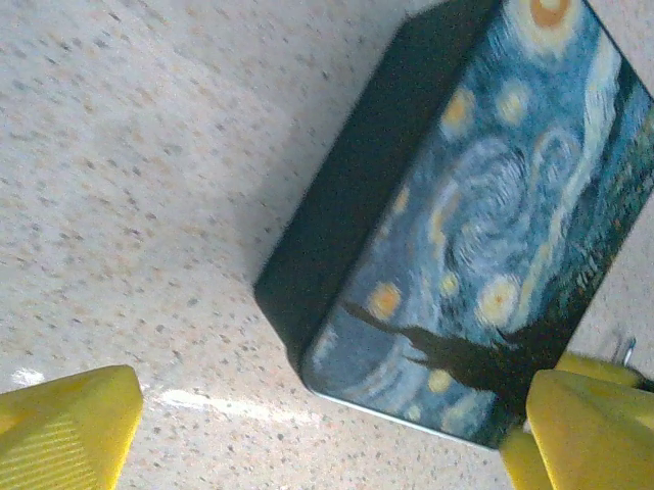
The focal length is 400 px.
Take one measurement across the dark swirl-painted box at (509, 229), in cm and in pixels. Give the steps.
True span ≈ 13.9 cm
Opposite edges: (342, 136), (600, 280)
Span in pixels = √((600 - 342)² + (280 - 136)²) = 295 px
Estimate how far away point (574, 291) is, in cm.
18.0
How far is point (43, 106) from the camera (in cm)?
15.0
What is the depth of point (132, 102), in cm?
16.1
